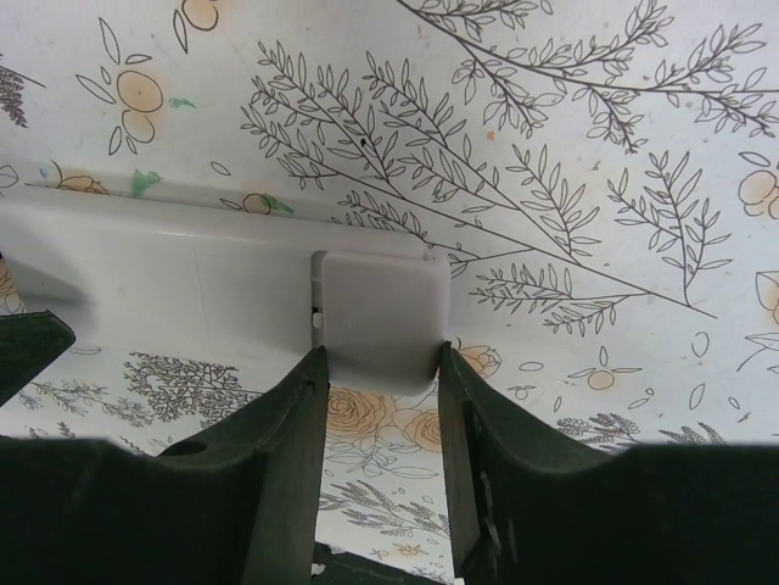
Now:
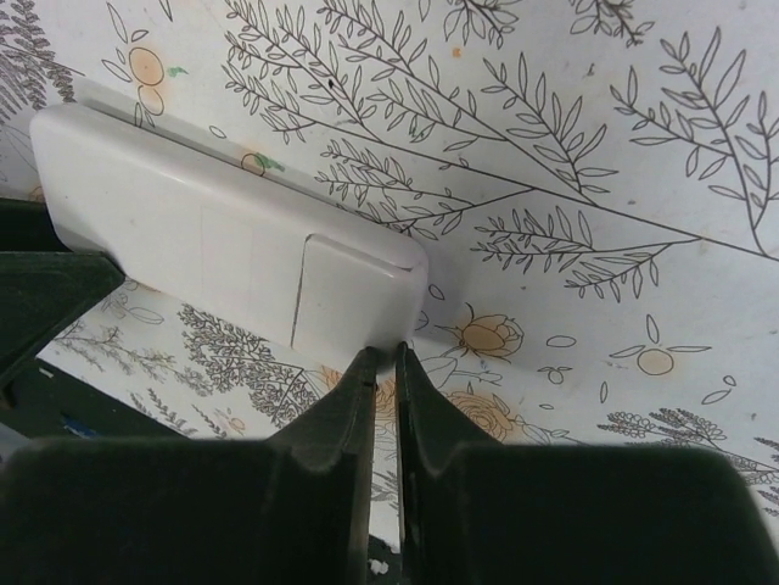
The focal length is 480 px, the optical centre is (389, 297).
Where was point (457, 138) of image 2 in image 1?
[476, 203]
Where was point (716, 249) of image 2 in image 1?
[658, 300]
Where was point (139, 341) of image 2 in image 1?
[58, 373]
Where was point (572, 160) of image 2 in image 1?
[568, 230]
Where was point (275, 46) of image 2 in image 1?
[309, 100]
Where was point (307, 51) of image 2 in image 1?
[344, 110]
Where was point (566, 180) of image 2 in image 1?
[561, 245]
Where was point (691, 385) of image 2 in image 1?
[623, 396]
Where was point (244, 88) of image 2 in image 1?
[263, 131]
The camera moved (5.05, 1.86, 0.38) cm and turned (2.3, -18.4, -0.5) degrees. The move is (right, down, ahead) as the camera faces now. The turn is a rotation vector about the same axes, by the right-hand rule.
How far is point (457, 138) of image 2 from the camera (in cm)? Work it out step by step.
Same point in image 1: (476, 203)
Lens distortion: small
With the camera's turn undone = (476, 203) rotated by (-2.3, 18.4, 0.5) degrees = (651, 214)
Parallax in x = 651 − 457 = 194 px
Pixels from centre = 651 − 389 = 262 px
Depth = (focal length × move right − pixels from centre × move ahead) / parallax = (480 × 5.05 − 262 × 0.38) / 194 = (2424 − 99.56) / 194 = 2324.44 / 194 = 12.0 cm
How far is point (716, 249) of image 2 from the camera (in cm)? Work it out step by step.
Same point in image 1: (658, 300)
Lens distortion: small
With the camera's turn undone = (658, 300) rotated by (-2.3, 18.4, 0.5) degrees = (916, 327)
Parallax in x = 916 − 716 = 200 px
Pixels from centre = 916 − 389 = 527 px
Depth = (focal length × move right − pixels from centre × move ahead) / parallax = (480 × 5.05 − 527 × 0.38) / 200 = (2424 − 200.26) / 200 = 2223.74 / 200 = 11.1 cm
